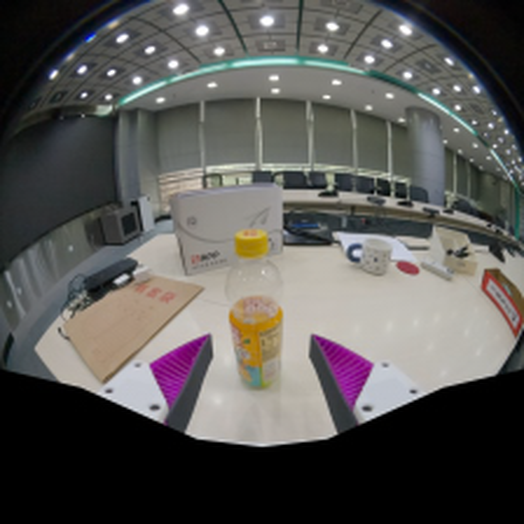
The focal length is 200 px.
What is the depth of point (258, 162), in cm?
471.3
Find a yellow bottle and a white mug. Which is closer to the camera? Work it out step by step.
Yellow bottle: at (253, 286), depth: about 18.5 cm
White mug: at (375, 258), depth: about 50.3 cm
Depths: 18.5 < 50.3
Answer: yellow bottle
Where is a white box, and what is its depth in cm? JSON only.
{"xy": [209, 221], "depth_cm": 51.8}
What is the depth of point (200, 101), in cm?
371.6
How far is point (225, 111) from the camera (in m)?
4.024
